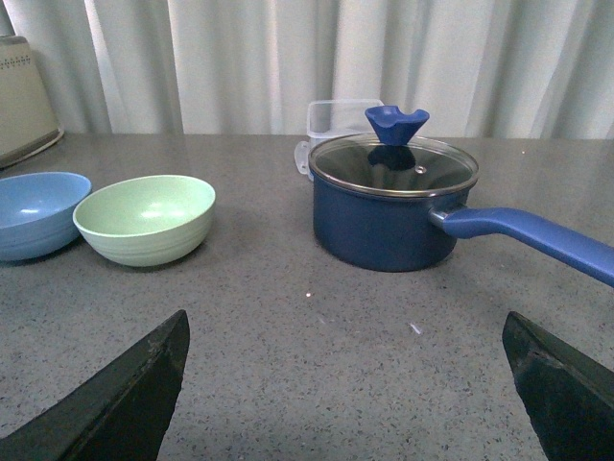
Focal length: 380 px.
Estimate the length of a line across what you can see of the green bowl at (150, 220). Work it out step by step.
True span: about 11.7 cm
Opposite edges: (81, 232), (212, 210)
Span in pixels = sqrt((212 - 81)^2 + (232 - 210)^2) = 133 px
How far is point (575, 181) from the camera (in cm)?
57.9
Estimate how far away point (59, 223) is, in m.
0.378
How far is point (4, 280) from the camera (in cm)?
36.7
